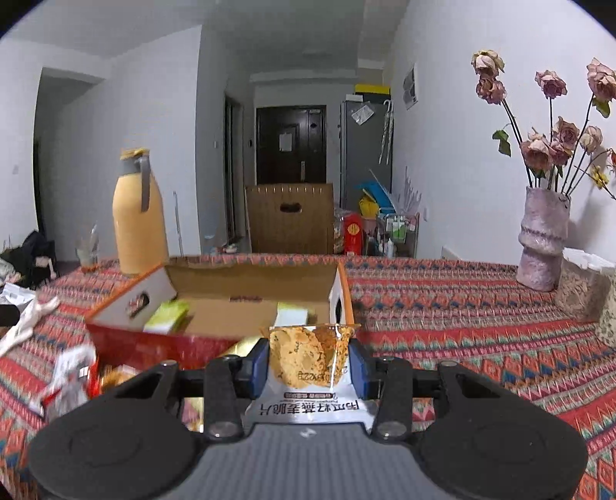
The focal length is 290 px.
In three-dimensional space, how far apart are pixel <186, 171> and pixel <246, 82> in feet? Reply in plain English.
I get 7.5 feet.

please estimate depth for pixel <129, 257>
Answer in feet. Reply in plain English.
I'd say 2.0 feet.

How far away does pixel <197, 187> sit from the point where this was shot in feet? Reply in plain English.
About 8.7 feet.

